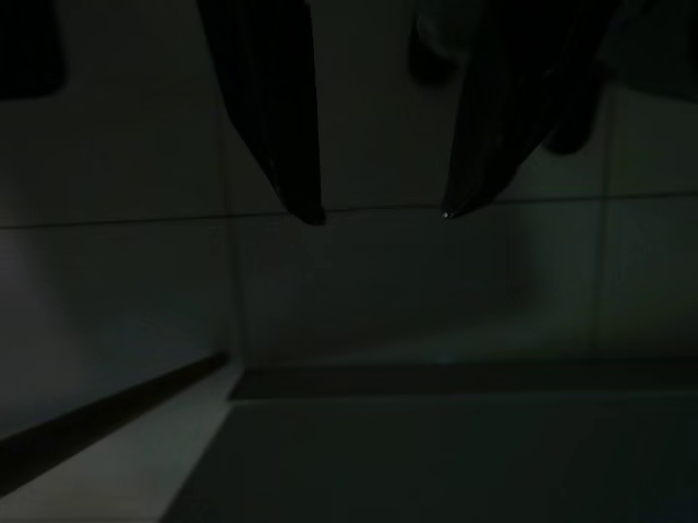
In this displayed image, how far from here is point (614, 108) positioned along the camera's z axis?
63.6cm

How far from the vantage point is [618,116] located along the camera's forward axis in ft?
2.10

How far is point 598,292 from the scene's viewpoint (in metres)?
0.72

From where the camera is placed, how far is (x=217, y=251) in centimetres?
74.1

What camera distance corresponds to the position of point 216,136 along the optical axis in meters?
0.70

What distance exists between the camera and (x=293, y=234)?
720mm

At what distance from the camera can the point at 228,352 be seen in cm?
77.8

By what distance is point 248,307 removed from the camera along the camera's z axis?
0.76 metres
